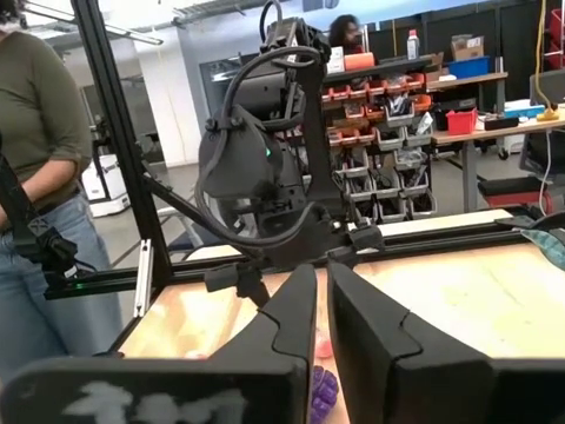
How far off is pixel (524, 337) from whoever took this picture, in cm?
46.2 cm

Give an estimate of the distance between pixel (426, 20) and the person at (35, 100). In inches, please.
144.9 in

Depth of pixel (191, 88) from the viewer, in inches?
187.9 in

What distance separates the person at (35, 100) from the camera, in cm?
84.8 cm

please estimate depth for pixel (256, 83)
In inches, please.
14.8 in

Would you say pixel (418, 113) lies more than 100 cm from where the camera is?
yes

